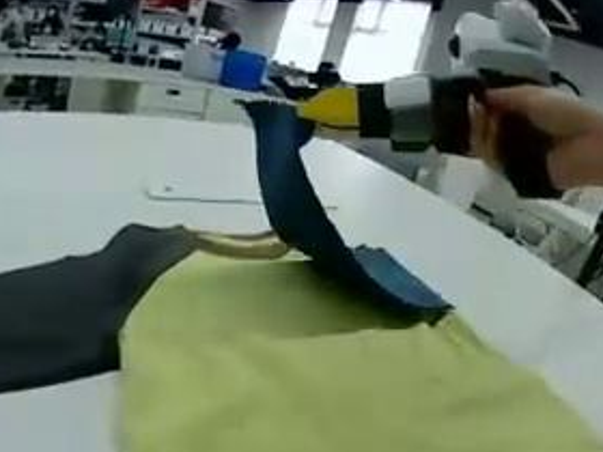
### Which of these is closer to the viewer: the point at (395, 52) or the point at (44, 209)?
a. the point at (395, 52)
b. the point at (44, 209)
b

### what is distance of the point at (591, 414) to the camera
a. 4 inches
b. 14 inches
c. 2 inches
d. 8 inches
b

### How far off is the point at (16, 339) from whoever took this picture?
a. 10 inches
b. 94 inches
c. 20 inches
d. 44 inches
a

### Compute the depth of the point at (69, 153) in camera coordinates.
a. 25 inches
b. 18 inches
a

### Looking at this photo, what's the depth of the point at (352, 39)?
a. 241 inches
b. 145 inches
a

### Work out how far the point at (35, 420) is from the camera's viewpoint.
a. 5 inches
b. 8 inches
b

### Please estimate how far the point at (16, 339) lies from the point at (35, 420).
a. 14 inches
b. 3 inches
c. 6 inches
d. 30 inches
b

